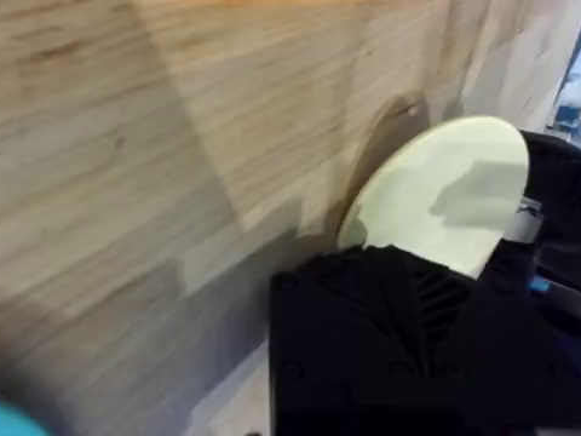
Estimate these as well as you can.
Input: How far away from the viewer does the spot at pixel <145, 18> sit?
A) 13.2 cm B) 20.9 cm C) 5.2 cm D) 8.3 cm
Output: D
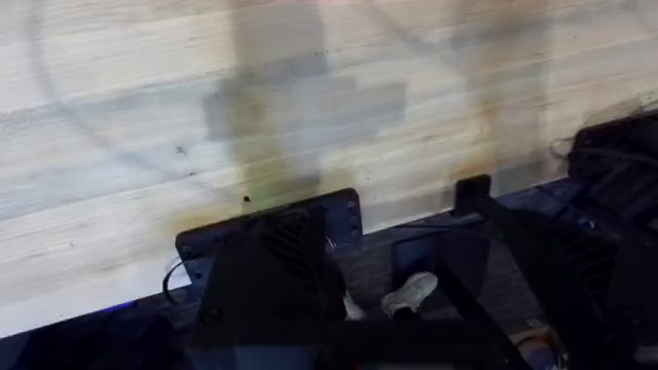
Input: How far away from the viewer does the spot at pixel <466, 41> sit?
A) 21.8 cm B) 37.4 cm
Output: B
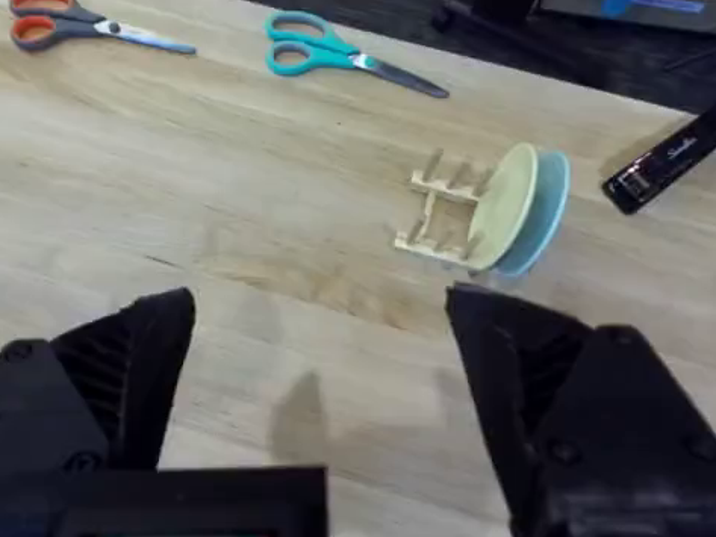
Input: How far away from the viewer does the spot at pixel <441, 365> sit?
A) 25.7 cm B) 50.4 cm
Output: B
